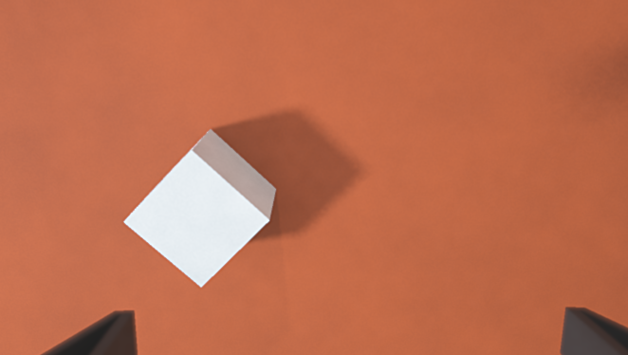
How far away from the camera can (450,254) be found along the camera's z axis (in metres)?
0.24

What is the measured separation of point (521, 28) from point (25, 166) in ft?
0.67

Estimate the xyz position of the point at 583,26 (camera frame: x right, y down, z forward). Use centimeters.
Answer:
(10.3, -5.8, 21.0)

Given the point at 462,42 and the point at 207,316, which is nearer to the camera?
the point at 462,42

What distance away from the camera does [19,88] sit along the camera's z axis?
0.713 ft

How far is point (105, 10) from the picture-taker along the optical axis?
0.21 metres

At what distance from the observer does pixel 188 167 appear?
0.19m

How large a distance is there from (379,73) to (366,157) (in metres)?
0.03

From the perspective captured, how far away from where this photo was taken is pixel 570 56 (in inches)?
8.41

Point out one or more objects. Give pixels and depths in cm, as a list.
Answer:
- cube (204,209): 19.3 cm

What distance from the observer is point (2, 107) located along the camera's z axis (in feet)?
0.72

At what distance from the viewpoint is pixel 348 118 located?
22.1 centimetres

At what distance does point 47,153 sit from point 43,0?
5.9cm

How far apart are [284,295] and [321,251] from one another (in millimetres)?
26

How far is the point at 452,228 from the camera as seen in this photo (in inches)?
9.21

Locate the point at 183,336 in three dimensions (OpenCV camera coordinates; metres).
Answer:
(-0.057, 0.070, 0.248)

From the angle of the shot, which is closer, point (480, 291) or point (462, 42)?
point (462, 42)
